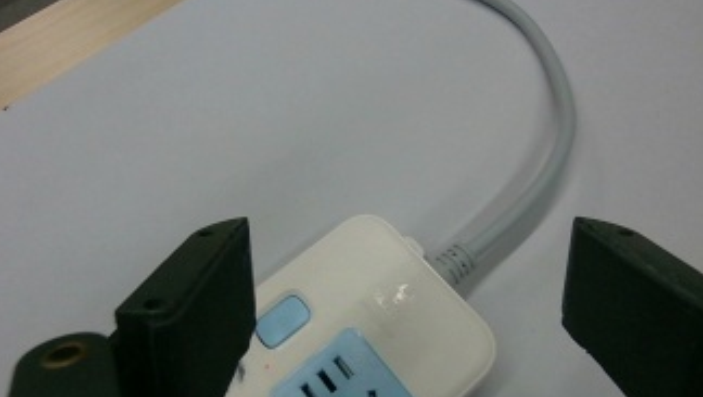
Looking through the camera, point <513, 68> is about 23.9cm away.
